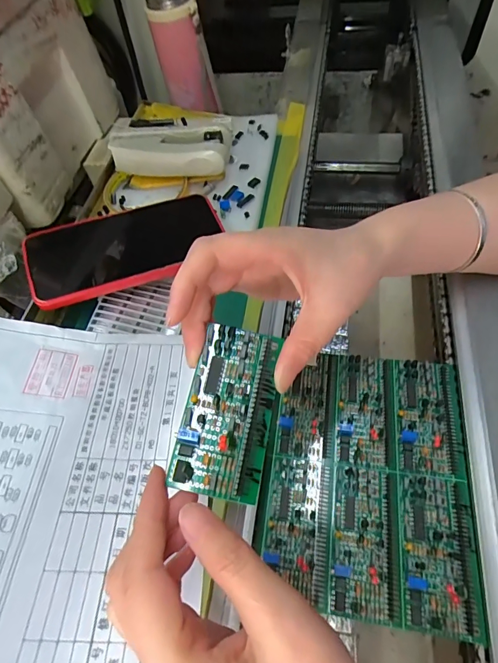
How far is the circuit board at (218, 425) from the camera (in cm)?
19.5
